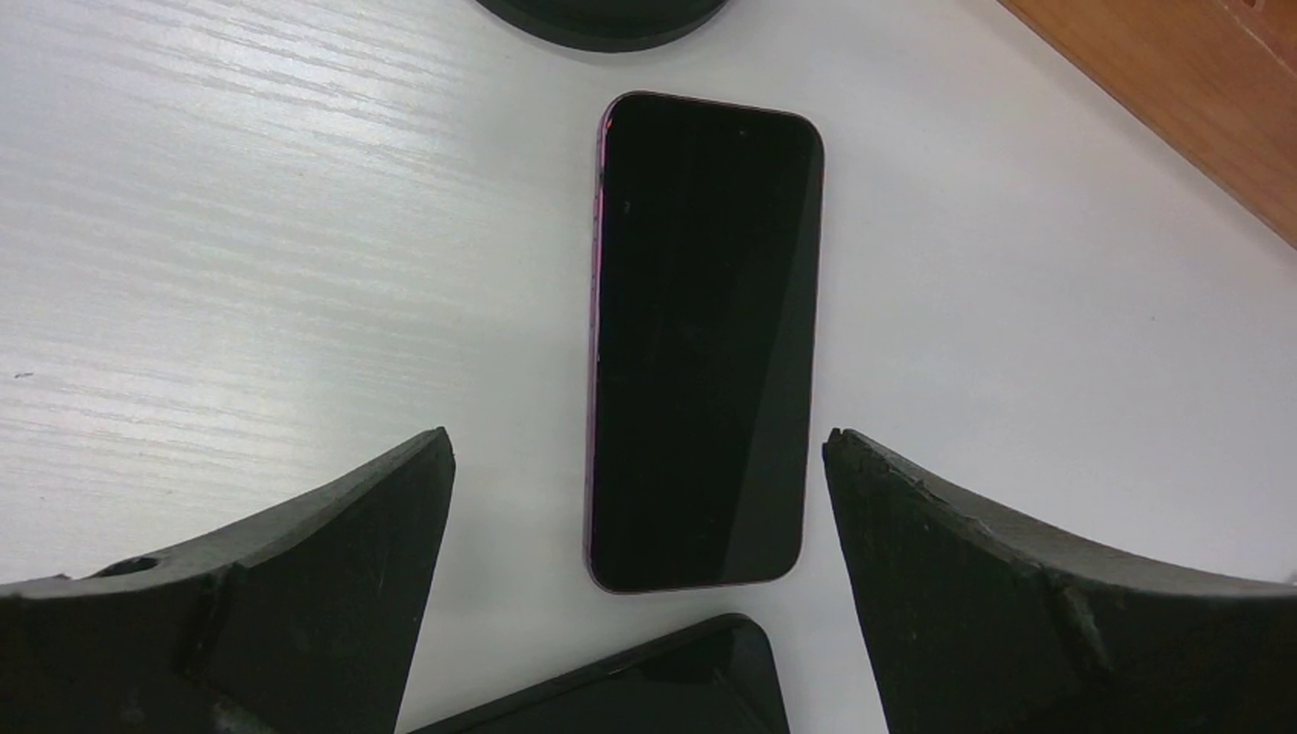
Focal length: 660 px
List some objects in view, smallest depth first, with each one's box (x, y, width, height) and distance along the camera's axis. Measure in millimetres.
- black smartphone: [586, 93, 238, 500]; 198 mm
- black smartphone: [414, 615, 375, 119]; 208 mm
- brown wooden object: [1002, 0, 295, 246]; 227 mm

